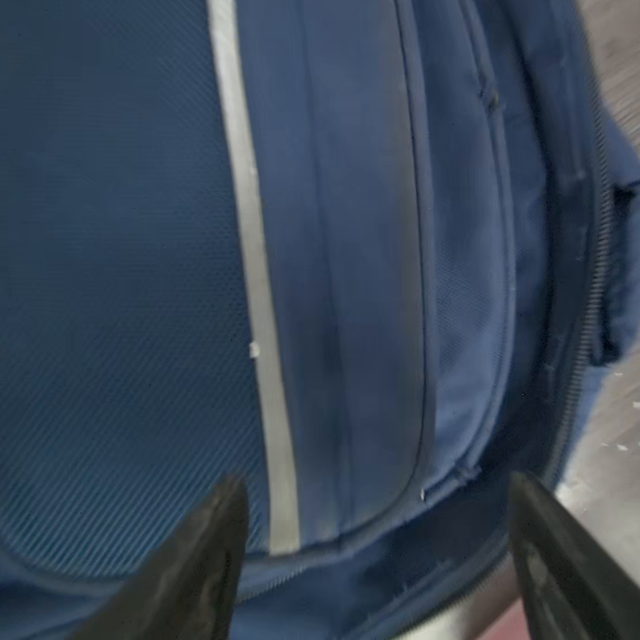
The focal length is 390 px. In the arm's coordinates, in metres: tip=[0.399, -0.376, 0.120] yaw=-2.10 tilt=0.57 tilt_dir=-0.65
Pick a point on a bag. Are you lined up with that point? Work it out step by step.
Bag: pixel (230, 209)
Going straight down, the gripper lands at: (361, 464)
Offset right in the image: about -0.042 m
Offset up in the image: about 0.075 m
Image right, in the arm's axes = (cos(yaw), sin(yaw)) = (cos(-2.10), sin(-2.10)) = (-0.505, -0.863)
Image up, in the arm's axes = (-sin(yaw), cos(yaw)) = (0.863, -0.505)
Move = offset right * image right + offset up * image up = -0.042 * (-0.505, -0.863) + 0.075 * (0.863, -0.505) = (0.086, -0.002) m
New position = tip + move = (0.399, -0.376) + (0.086, -0.002) = (0.485, -0.378) m
Length of the move = sqrt(0.086^2 + (-0.002)^2) = 0.086 m
Lined up (within 0.02 m)? 0.086 >= 0.02, so no
